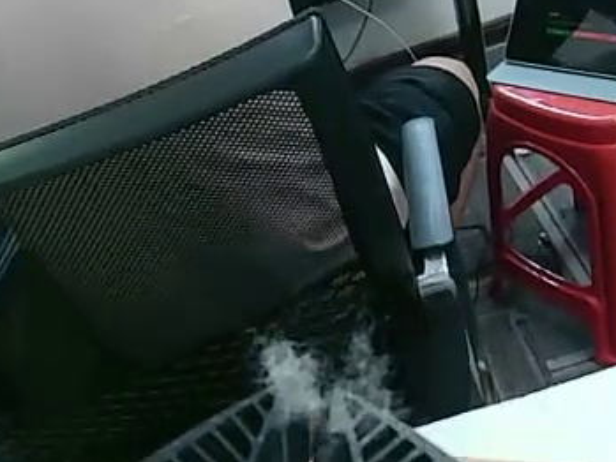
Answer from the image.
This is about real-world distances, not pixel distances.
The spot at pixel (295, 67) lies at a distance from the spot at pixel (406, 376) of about 33 cm.
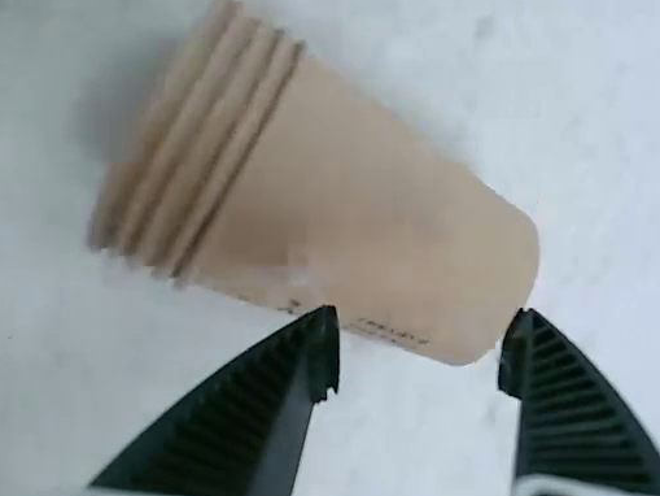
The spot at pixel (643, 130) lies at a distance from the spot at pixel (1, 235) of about 22 cm.
